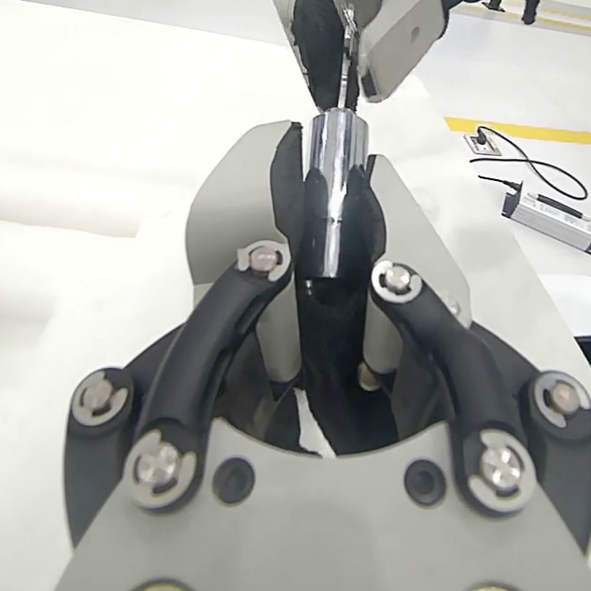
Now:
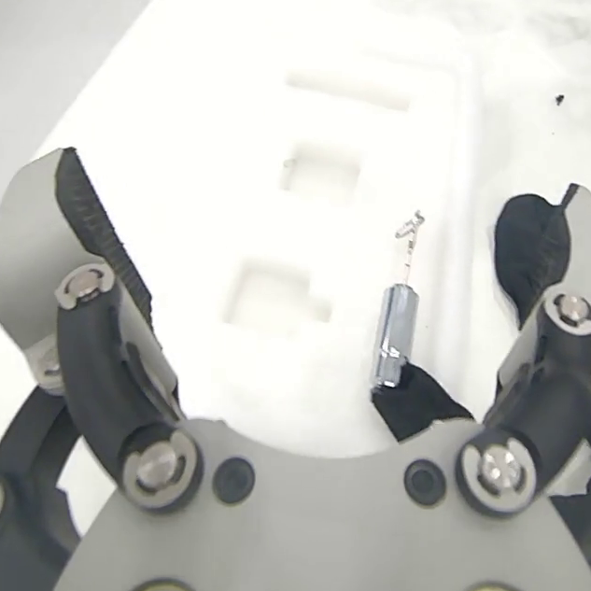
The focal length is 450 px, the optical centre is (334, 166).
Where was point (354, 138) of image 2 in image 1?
[50, 278]
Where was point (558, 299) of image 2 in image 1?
on the gripper
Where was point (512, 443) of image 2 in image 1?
on the gripper
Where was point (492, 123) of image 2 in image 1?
hidden
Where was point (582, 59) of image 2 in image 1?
hidden
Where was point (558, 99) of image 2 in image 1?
hidden
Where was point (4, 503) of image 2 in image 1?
on the gripper
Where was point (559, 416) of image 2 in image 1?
on the gripper
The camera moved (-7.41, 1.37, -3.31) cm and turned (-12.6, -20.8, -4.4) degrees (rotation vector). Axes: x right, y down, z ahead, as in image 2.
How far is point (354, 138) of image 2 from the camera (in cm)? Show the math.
Same point in image 1: (50, 278)
Lens distortion: too large to triangulate
Depth ≈ 31.6 cm
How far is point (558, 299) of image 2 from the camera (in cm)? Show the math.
Same point in image 1: it moves with the camera, so can't triangulate
Depth ≈ 8.4 cm
